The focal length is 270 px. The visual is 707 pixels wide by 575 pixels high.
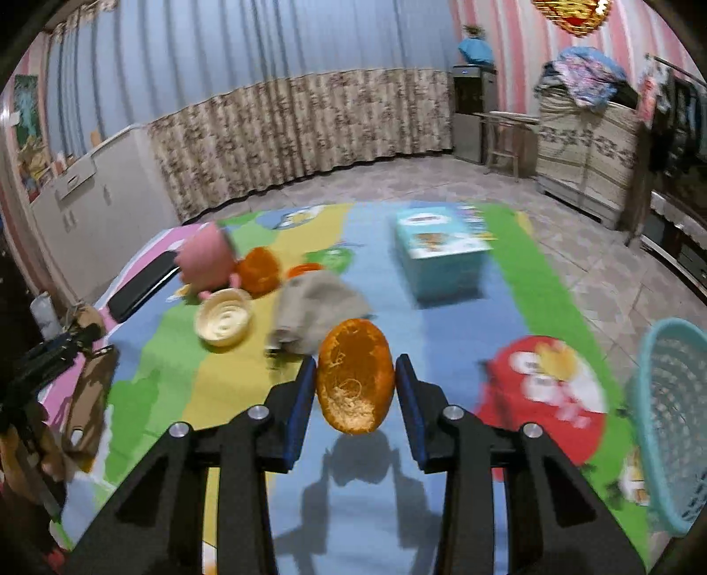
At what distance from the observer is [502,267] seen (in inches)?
10.63

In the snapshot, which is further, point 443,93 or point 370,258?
point 443,93

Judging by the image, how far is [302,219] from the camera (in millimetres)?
410

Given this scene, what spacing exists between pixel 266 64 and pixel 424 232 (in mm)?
2248

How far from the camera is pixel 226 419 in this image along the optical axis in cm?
17.2

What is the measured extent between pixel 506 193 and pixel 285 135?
178.4 cm

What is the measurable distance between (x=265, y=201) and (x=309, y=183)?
0.43m

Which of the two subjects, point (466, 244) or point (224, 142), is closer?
point (466, 244)

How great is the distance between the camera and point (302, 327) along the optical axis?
0.22 meters

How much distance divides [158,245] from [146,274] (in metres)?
0.13

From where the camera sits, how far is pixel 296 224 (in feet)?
1.31

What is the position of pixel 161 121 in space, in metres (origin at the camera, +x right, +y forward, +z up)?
(-1.462, 1.377, 1.279)

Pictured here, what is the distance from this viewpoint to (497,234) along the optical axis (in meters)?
0.32

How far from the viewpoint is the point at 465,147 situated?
2.31 m

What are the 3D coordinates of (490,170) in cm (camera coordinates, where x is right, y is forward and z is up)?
(125.1, 210.9, 110.6)

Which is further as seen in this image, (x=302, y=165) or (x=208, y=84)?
(x=302, y=165)

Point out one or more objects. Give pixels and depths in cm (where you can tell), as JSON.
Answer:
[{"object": "mat", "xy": [442, 332], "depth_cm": 21.7}, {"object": "teal mesh basket", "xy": [671, 424]}, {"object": "light blue box", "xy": [437, 252], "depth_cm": 22.6}, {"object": "crumpled beige cloth", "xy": [318, 309], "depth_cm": 23.4}]

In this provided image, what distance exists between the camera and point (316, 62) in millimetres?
1661
